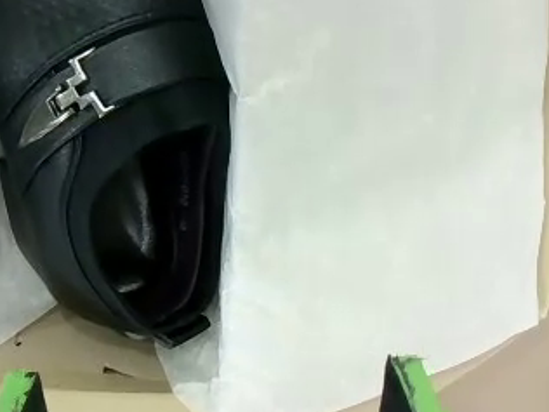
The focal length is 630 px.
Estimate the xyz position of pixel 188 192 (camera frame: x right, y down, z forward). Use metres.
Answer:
(-0.033, -0.005, 0.242)

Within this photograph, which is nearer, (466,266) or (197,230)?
(197,230)

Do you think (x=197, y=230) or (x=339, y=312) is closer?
(x=197, y=230)

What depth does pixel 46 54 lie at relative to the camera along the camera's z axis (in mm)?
211

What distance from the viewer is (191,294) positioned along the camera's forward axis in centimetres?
25.5

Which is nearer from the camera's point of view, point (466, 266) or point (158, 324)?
point (158, 324)

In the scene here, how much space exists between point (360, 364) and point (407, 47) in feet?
0.47

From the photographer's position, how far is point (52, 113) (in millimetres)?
215

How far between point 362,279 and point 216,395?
0.261 ft

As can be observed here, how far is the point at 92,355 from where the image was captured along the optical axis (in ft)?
0.99

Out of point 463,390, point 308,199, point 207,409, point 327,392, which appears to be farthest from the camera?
point 463,390

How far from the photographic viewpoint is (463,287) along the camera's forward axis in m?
0.34

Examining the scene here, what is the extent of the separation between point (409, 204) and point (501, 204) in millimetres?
91

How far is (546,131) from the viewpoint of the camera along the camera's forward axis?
0.34 metres

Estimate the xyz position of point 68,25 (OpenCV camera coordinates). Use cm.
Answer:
(-7.2, -6.4, 20.9)

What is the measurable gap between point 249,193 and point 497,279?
0.20 metres

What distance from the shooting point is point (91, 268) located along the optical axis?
0.23m

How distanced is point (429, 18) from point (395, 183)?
7.0 centimetres

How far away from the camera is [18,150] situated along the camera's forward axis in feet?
0.73

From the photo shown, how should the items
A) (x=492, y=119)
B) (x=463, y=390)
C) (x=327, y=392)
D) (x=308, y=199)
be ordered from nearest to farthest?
(x=308, y=199), (x=327, y=392), (x=492, y=119), (x=463, y=390)

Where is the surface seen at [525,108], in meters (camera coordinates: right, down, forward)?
(0.138, -0.051, 0.324)

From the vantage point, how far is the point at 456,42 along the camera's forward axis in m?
0.27

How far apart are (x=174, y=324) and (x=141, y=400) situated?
0.150 feet
